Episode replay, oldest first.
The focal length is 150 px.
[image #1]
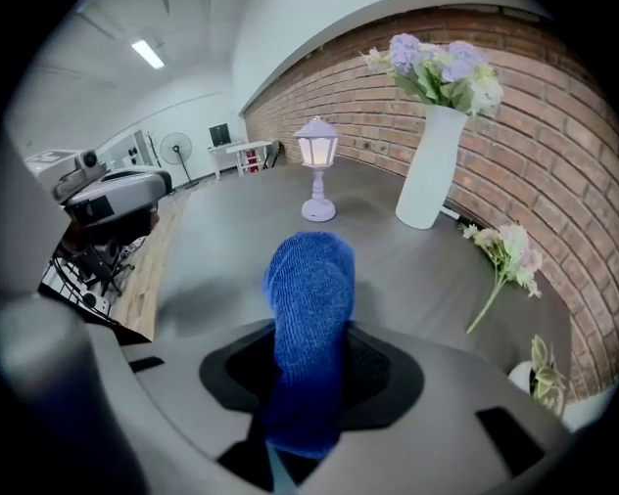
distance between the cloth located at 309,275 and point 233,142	446.4 centimetres.
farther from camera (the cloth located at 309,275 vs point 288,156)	Point 288,156.
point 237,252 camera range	25.1 centimetres.
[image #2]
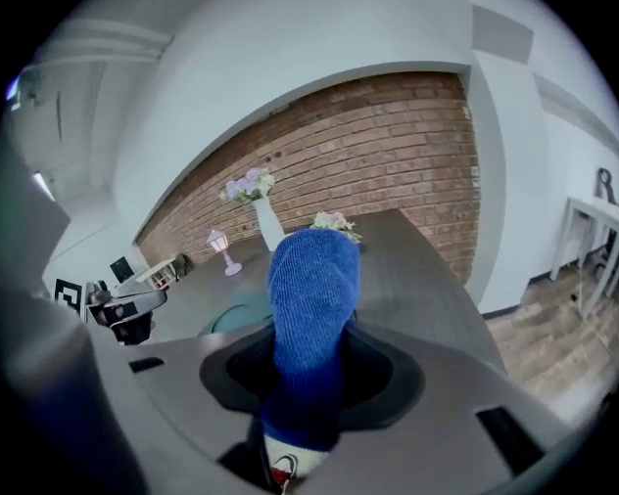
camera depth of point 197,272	73.1 centimetres.
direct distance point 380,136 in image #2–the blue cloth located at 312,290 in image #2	79.7 centimetres.
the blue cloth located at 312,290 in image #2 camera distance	9.2 centimetres.
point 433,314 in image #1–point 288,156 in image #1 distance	173.1 centimetres.
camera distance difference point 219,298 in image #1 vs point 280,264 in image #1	8.6 centimetres.
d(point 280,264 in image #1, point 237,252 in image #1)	18.5 centimetres.
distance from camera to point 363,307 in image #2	25.4 centimetres.
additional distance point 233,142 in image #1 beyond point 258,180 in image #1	254.7 centimetres.
